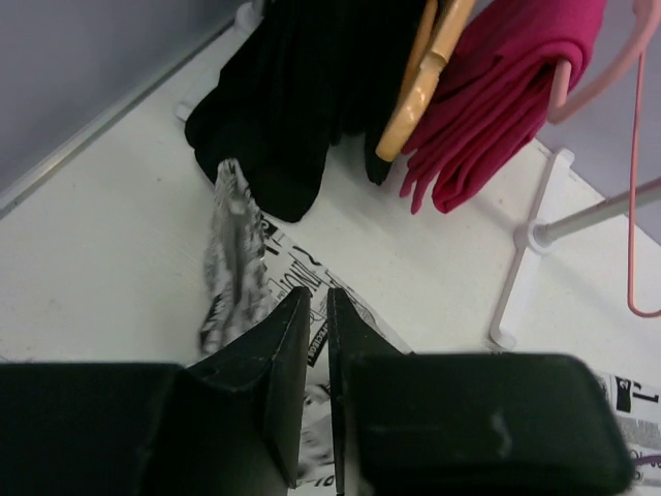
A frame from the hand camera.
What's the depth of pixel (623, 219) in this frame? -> 28.3 in
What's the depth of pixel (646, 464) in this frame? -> 22.9 in
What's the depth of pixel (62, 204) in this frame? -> 16.6 in
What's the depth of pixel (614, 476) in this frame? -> 1.1 in
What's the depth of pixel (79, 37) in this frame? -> 15.1 in
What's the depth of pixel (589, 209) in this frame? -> 20.1 in
